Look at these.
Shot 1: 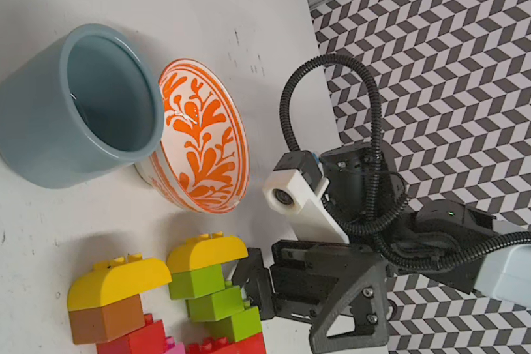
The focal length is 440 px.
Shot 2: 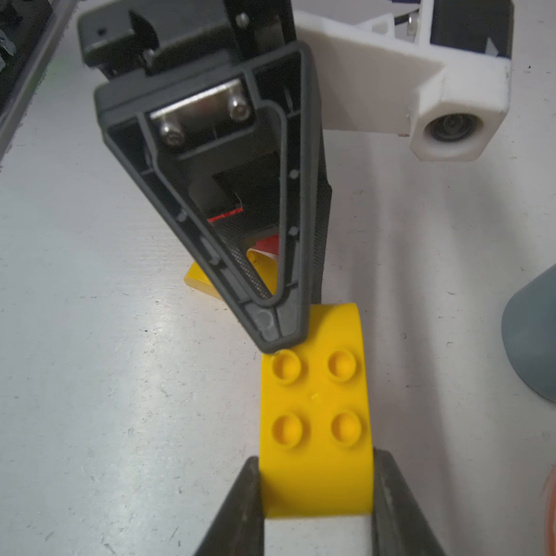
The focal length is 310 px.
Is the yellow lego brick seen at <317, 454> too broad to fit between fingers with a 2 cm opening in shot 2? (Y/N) Y.
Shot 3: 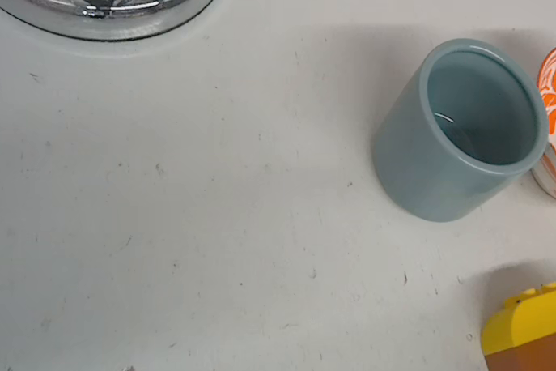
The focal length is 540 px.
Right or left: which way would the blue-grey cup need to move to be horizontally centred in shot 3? Left.
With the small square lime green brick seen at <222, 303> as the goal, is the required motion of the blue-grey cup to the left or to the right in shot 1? Right.
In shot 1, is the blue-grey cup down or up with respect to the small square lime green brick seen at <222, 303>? Up.
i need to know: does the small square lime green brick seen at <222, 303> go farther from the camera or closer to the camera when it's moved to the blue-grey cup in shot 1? Closer.
